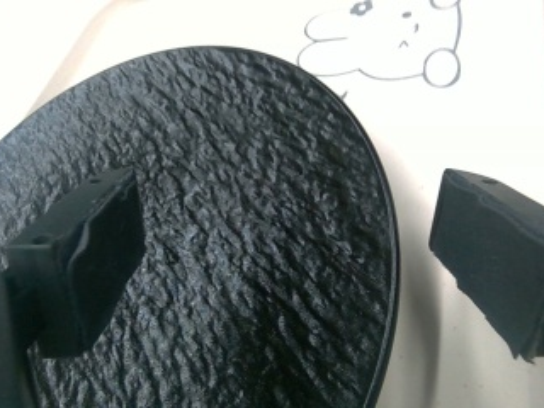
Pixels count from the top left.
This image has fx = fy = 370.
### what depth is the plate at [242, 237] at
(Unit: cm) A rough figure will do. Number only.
12

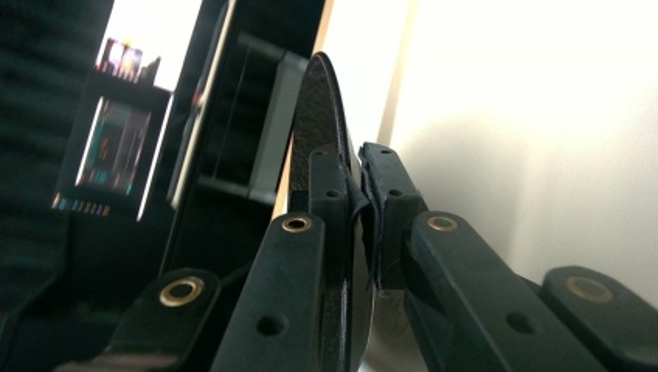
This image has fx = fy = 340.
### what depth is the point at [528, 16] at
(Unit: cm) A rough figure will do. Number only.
21

